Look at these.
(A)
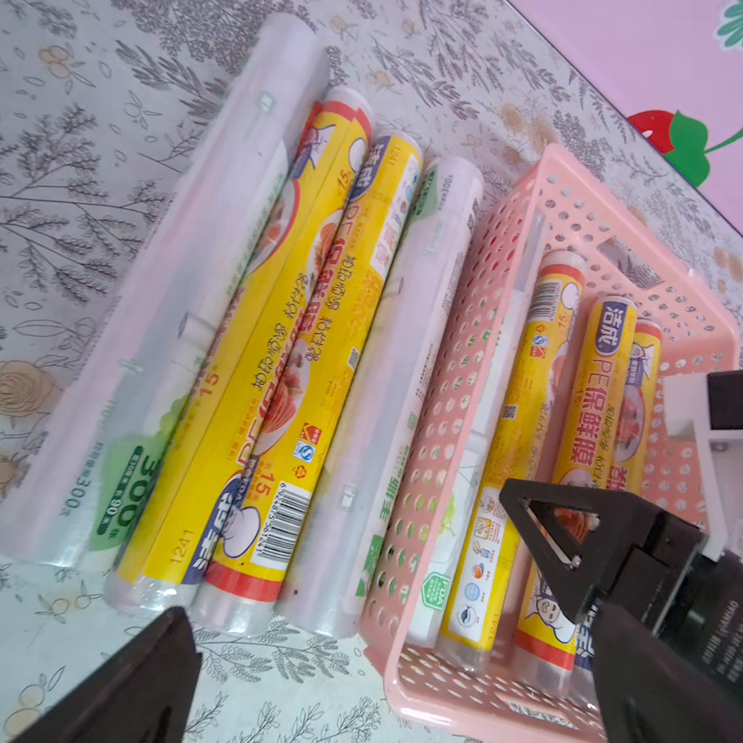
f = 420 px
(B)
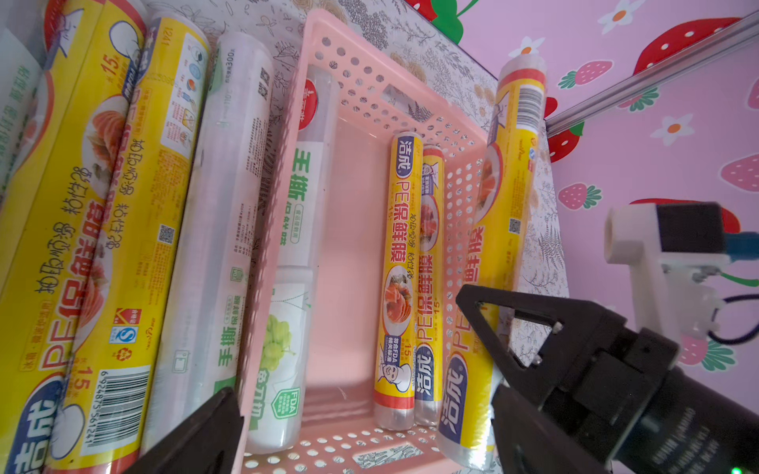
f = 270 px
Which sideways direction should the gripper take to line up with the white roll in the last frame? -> left
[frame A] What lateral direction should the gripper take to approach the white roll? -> left
